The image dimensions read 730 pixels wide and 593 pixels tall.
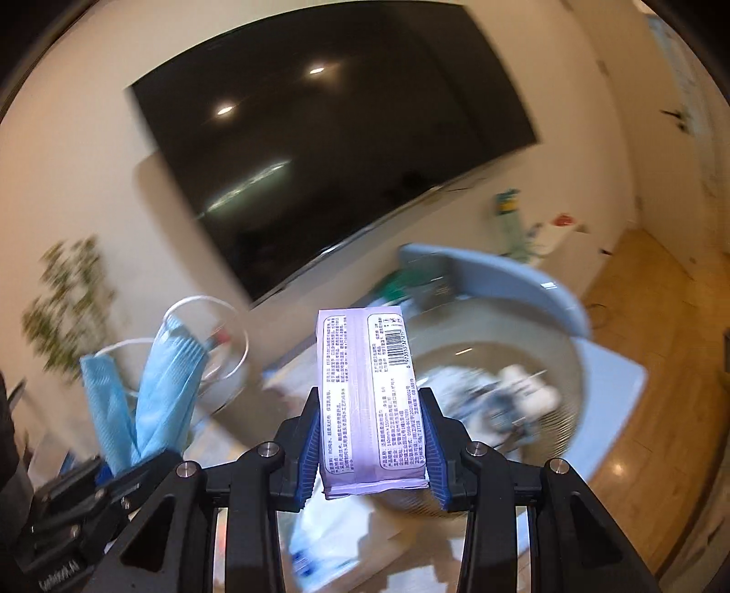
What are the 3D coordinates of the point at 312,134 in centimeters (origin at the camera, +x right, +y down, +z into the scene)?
(-10.0, -34.2, 42.0)

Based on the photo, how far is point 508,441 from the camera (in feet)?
0.716

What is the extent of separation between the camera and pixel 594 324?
1062mm

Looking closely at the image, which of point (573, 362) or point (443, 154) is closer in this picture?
point (573, 362)

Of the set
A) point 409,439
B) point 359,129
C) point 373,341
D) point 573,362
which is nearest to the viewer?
point 409,439

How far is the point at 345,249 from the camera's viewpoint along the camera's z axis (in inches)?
24.36

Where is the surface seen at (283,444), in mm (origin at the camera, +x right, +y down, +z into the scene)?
(-26, 37, 78)

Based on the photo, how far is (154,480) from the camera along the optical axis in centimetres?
8.1

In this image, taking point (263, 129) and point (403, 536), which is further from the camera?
point (263, 129)

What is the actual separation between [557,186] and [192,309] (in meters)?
1.327

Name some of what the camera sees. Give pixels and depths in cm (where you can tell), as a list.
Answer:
- plant (69,301)
- lilac tissue pack (365,392): 10.2 cm
- round metal bowl (565,402): 21.6 cm

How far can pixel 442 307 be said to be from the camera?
37.9 centimetres

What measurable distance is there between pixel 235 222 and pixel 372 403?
0.443 meters

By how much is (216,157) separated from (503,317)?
517 mm

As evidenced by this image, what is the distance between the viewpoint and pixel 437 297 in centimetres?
42.8

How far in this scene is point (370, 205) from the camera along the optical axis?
508 mm

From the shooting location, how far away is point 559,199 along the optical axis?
0.897m

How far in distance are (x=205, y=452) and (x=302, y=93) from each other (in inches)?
28.40
